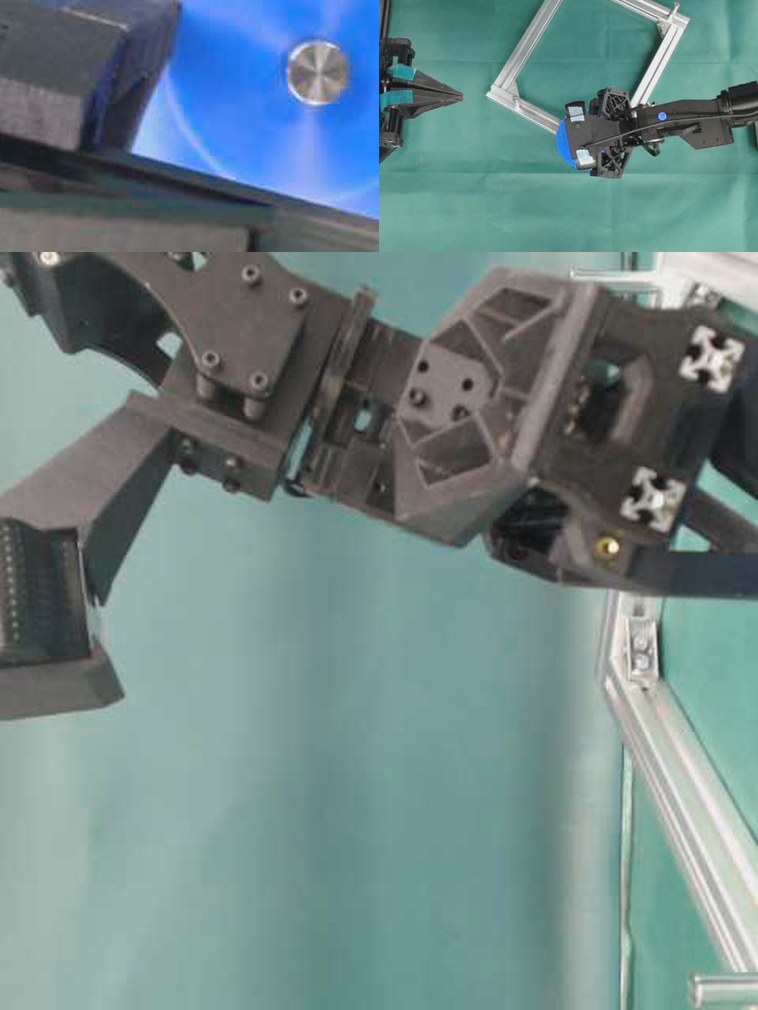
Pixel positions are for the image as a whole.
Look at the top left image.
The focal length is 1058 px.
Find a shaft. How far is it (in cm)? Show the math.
Pixel: (317, 72)
Edge pixels: (317, 40), (317, 106)
Size in pixels = 106 − 40 = 66 px
Physical size ≈ 1.1 cm
Depth = focal length × physical size / size in pixels = 1058 × 1.1 / 66 = 17.6 cm
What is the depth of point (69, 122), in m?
0.120
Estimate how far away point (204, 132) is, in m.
0.180
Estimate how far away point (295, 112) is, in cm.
18.0
